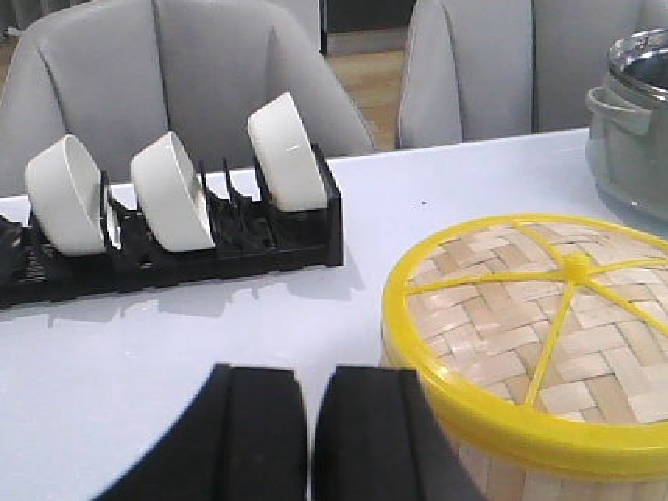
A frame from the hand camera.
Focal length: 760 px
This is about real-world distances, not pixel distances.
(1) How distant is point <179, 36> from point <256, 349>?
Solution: ~52.7 cm
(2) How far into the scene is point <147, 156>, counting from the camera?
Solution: ~69.0 cm
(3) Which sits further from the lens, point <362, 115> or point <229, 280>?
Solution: point <362, 115>
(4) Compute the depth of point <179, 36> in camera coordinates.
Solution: ~99.8 cm
